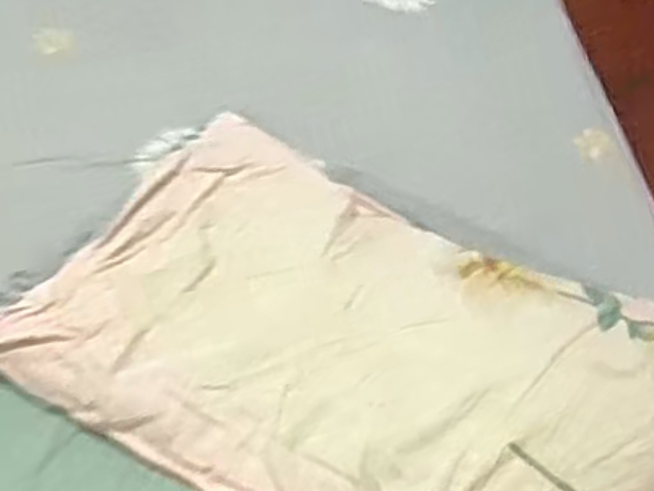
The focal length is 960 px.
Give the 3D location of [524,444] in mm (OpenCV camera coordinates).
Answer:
(154, 155, 728)

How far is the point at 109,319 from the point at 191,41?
20.72 inches

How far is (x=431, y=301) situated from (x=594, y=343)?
0.149 meters

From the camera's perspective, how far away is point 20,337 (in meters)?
0.834

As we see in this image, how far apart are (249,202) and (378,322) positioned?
18.9 cm

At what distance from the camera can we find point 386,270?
85.9 centimetres

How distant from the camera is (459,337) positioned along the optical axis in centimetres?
81.5

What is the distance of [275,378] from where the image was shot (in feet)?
2.558

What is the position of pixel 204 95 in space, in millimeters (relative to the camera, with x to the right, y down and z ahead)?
(-149, -184, 1218)

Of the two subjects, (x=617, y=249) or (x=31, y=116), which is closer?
(x=617, y=249)

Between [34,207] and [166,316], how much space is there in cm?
42.6

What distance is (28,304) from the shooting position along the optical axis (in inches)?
33.08

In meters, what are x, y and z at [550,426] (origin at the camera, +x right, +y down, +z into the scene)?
(0.177, 0.144, 0.737)

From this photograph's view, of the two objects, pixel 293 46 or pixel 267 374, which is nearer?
pixel 267 374

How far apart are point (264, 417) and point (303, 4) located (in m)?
0.641

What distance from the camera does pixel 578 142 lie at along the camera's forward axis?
1016 millimetres

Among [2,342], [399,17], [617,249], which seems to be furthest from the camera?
[399,17]

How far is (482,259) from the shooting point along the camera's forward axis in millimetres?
884

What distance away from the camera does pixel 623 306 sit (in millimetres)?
829

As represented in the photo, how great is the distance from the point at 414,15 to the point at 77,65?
420 mm

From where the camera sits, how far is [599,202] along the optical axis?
98.8 centimetres

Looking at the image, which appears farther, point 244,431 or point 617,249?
point 617,249

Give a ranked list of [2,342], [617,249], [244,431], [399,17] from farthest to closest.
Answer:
[399,17]
[617,249]
[2,342]
[244,431]
